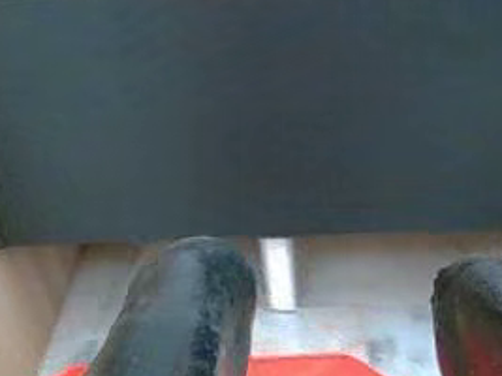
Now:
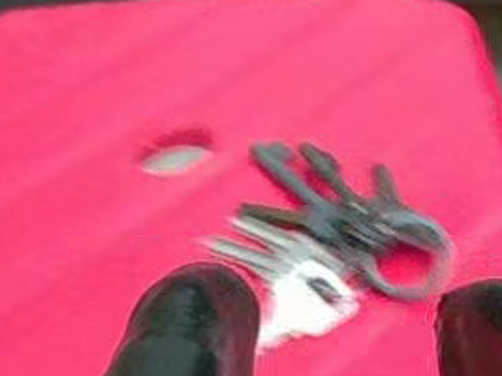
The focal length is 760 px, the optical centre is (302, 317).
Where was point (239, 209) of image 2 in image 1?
out of view
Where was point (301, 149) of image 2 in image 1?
out of view
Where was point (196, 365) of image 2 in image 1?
on the gripper
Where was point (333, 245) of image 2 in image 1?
out of view
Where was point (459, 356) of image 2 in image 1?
on the gripper
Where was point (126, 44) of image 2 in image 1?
out of view
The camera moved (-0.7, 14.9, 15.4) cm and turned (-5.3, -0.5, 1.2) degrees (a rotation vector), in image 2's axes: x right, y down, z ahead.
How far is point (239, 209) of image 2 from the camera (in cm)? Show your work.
Match in image 1: out of view, so can't triangulate
Depth by eye ≈ 27.2 cm
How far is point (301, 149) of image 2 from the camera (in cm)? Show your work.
Match in image 1: out of view, so can't triangulate
Depth by eye ≈ 29.2 cm
